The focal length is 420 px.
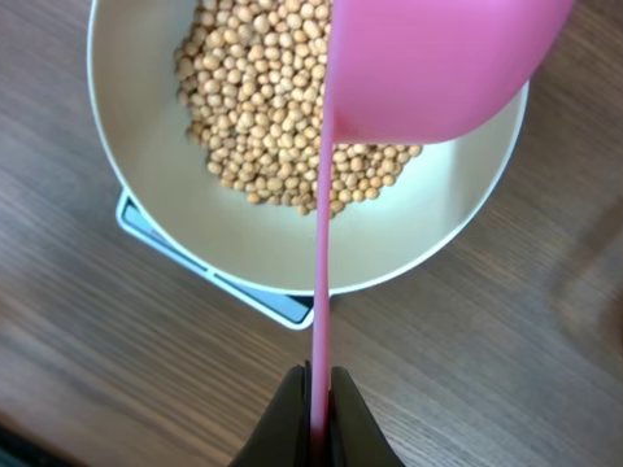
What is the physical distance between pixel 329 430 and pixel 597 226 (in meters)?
0.254

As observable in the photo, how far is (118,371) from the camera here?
0.343 meters

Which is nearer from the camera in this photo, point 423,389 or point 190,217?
point 190,217

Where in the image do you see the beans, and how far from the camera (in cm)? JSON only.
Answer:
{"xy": [258, 91], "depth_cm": 20.4}

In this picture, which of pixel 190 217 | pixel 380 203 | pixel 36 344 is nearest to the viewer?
pixel 190 217

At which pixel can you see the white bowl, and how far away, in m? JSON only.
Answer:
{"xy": [427, 240], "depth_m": 0.171}

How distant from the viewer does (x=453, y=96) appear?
10.2 cm

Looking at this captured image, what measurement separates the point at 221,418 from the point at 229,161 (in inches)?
8.80

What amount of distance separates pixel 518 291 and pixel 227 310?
0.202 m

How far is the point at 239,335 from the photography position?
0.315 metres

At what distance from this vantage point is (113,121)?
17.8cm

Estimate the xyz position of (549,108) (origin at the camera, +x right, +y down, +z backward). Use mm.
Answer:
(137, -72, -239)

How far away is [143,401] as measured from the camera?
34.8cm

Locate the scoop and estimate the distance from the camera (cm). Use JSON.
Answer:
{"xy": [427, 59], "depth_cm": 9.5}

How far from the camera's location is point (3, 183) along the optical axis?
0.308m

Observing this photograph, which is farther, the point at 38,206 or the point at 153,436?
the point at 153,436

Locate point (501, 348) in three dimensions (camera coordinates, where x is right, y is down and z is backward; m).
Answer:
(0.131, 0.079, -0.287)

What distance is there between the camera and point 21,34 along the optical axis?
0.897 ft

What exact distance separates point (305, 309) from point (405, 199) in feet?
0.365

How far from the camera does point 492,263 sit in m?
0.270
